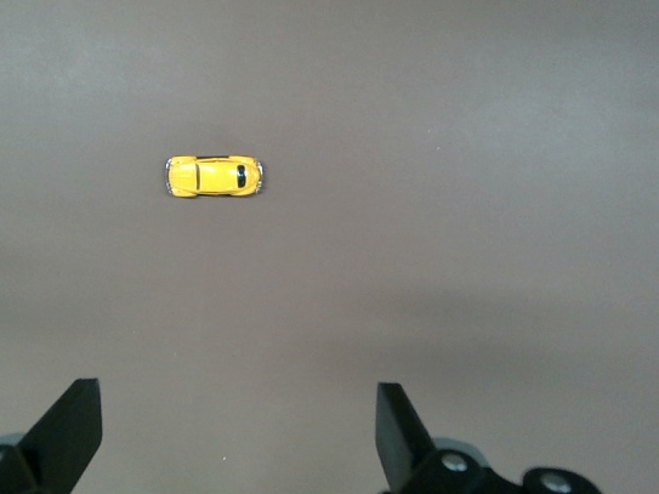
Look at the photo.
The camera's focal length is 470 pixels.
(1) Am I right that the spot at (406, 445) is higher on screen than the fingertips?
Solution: no
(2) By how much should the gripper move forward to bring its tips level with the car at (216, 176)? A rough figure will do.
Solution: 38 cm
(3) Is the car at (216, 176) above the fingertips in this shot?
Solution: yes
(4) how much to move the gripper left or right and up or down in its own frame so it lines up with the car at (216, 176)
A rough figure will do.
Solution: left: 5 cm, up: 7 cm
